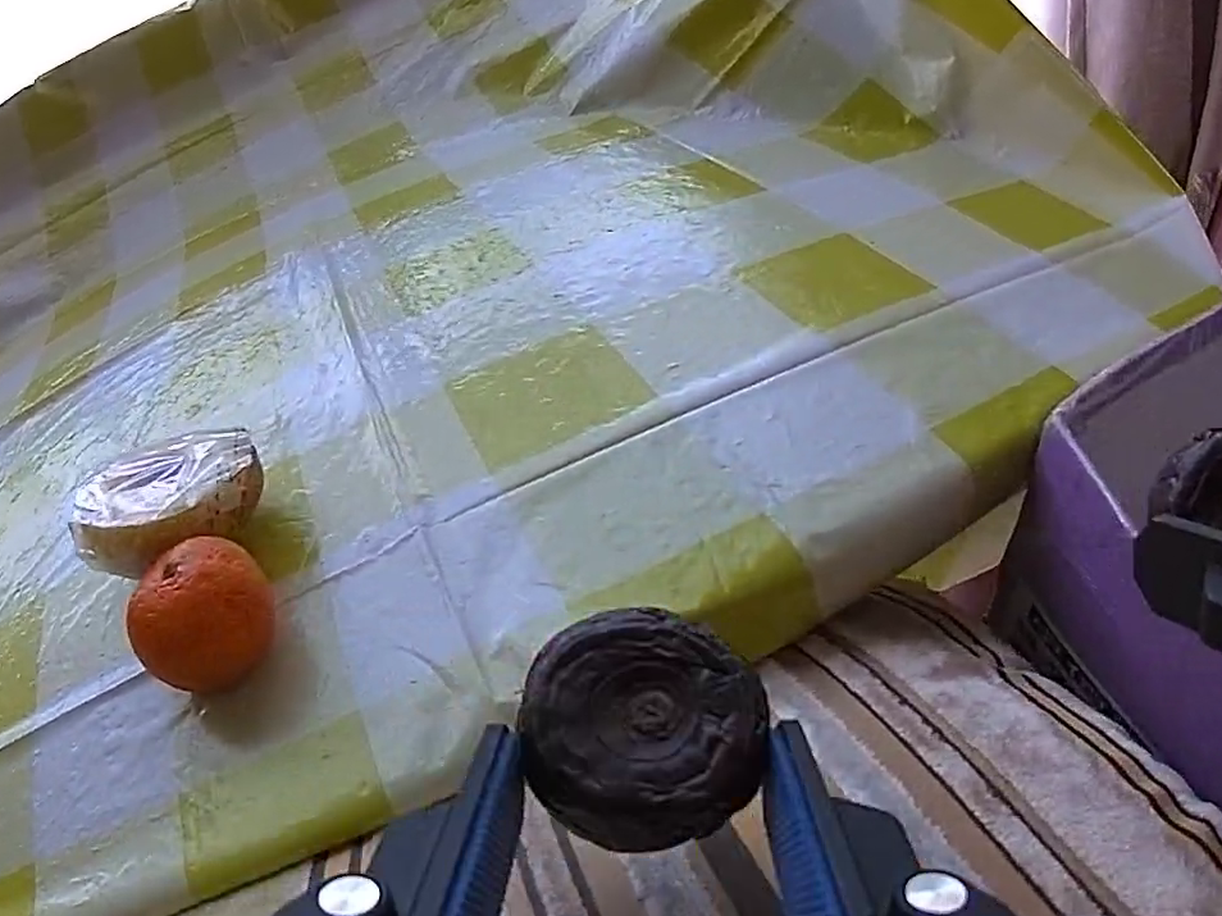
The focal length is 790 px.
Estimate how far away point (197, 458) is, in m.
0.209
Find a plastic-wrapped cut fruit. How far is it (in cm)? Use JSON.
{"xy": [171, 496], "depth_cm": 19.3}
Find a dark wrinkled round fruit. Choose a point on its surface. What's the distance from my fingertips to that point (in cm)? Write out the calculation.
Where the fingertips would meet: pixel (644, 759), depth ≈ 13.1 cm
Dark wrinkled round fruit: pixel (642, 728), depth ≈ 11.7 cm
Forward = object depth - fingertip depth = 11.7 - 13.1 = -1.4 cm
Right of the fingertips ≈ 0.0 cm
Down from the fingertips ≈ -0.9 cm
Total distance = √(forward² + right² + down²) = √((-1.4)² + 0.0² + (-0.9)²) = 1.7 cm
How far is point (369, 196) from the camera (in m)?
0.411
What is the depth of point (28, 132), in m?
0.421
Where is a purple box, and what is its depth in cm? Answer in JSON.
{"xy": [1138, 634], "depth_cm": 17.5}
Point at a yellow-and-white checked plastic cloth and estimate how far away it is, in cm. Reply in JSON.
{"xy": [520, 287], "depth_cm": 29.9}
